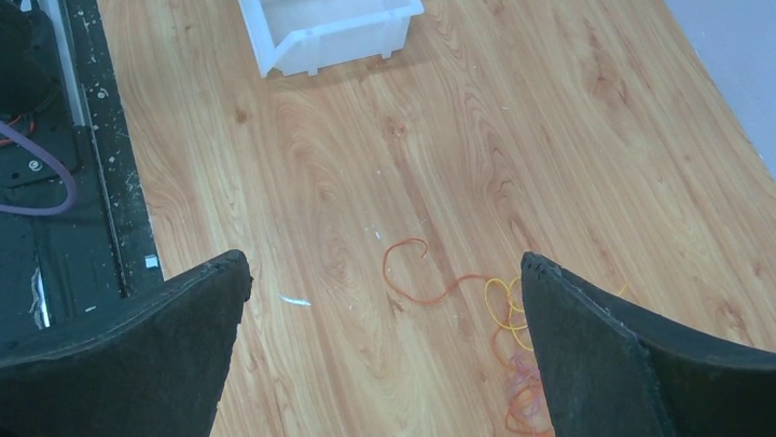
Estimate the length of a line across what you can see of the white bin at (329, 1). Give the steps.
Physical span: about 19.4 cm
Opposite edges: (243, 14), (420, 14)
Span in pixels = 420 - 243 = 177 px
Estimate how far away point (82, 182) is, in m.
0.460
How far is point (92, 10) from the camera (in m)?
0.525
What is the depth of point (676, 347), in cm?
7.1
